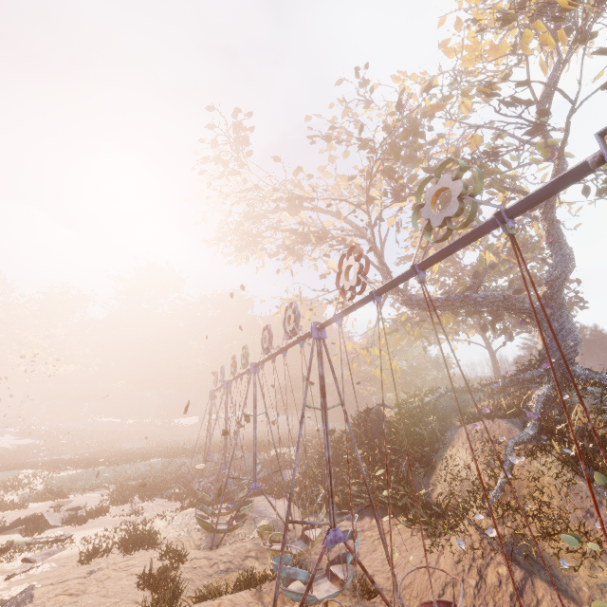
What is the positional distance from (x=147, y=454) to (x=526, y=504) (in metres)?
31.8

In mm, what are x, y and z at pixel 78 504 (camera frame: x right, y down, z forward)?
(-12838, 11432, 17297)

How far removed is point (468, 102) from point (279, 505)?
92.5ft

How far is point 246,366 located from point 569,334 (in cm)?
1651

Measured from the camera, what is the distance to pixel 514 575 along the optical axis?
22.5ft

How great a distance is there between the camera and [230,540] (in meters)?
12.1

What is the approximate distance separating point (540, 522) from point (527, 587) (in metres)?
1.79

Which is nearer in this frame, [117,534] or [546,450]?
[546,450]

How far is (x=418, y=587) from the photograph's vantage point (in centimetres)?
782

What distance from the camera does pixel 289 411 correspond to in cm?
4900

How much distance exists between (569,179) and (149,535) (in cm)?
1460

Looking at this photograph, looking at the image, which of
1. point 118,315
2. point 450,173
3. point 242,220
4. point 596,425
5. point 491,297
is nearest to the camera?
point 596,425

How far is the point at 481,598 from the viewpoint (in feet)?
22.6

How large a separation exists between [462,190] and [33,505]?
86.9ft

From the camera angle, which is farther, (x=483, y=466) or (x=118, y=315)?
(x=118, y=315)

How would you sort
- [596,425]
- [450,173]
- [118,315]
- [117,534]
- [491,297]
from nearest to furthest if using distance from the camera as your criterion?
[596,425], [117,534], [491,297], [450,173], [118,315]

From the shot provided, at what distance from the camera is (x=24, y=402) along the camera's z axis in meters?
56.9

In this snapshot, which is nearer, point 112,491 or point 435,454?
point 435,454

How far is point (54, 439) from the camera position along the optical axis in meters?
46.4

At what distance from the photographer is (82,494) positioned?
19562mm

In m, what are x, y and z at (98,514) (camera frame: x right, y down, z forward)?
(-9.80, 10.08, 14.49)

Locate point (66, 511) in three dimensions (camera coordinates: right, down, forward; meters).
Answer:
(-11.91, 10.48, 15.28)

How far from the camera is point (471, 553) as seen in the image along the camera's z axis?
771 centimetres
